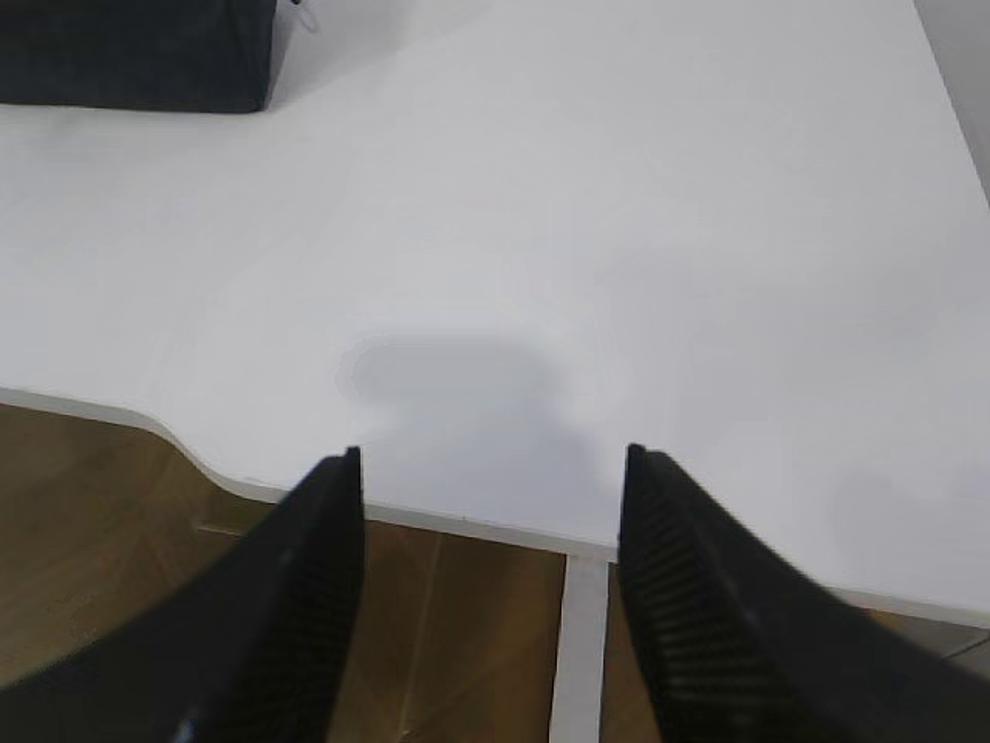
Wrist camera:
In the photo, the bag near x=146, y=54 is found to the left of the gripper.
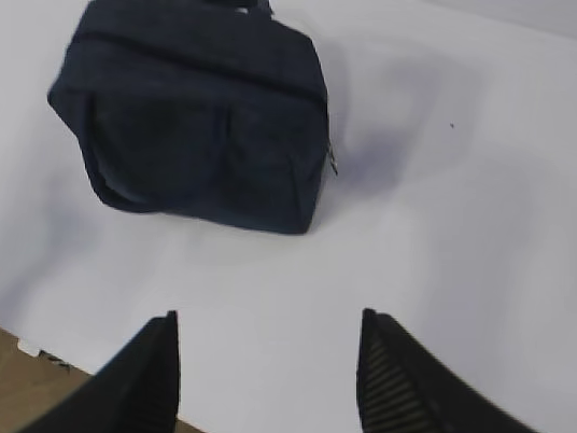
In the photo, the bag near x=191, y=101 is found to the left of the gripper.
